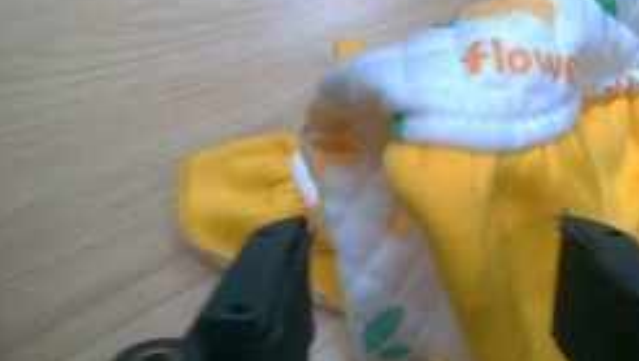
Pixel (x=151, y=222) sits 0.176 m from the camera.
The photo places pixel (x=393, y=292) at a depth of 0.124 m.
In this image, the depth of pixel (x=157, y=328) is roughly 0.157 m.
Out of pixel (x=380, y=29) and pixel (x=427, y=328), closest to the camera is pixel (x=427, y=328).
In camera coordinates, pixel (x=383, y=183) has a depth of 0.122 m.
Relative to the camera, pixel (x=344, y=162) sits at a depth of 0.129 m.
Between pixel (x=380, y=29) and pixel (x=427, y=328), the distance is 0.137 m.
